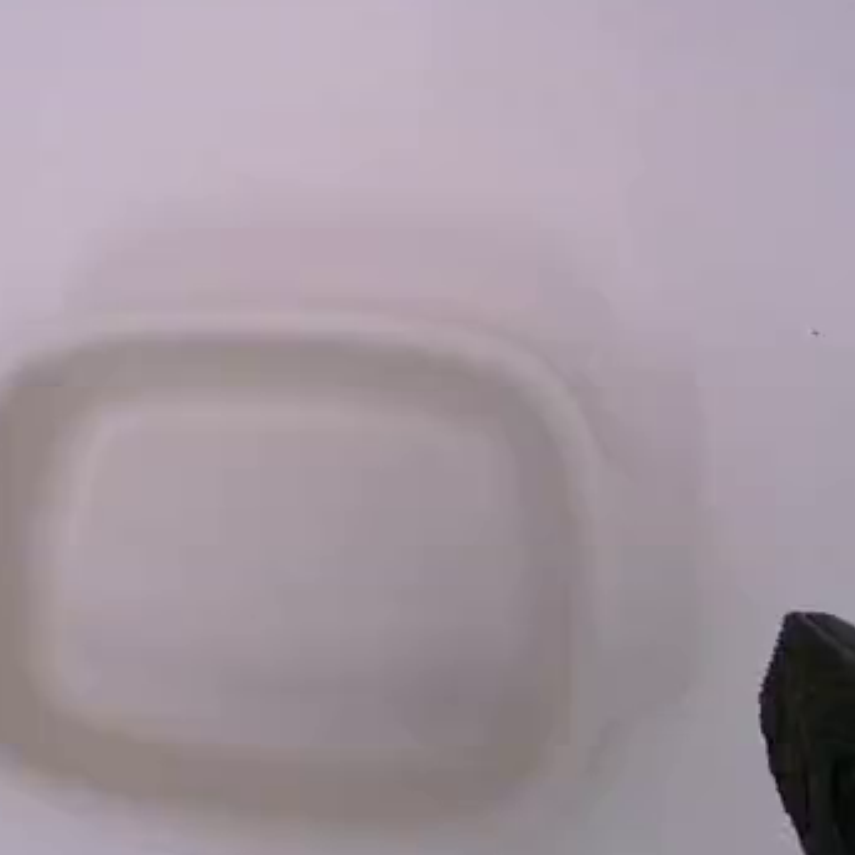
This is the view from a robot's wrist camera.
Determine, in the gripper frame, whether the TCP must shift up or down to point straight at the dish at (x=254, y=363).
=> down
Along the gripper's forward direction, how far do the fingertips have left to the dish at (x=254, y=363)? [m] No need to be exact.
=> 0.20
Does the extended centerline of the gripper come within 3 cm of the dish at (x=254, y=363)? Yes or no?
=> No.
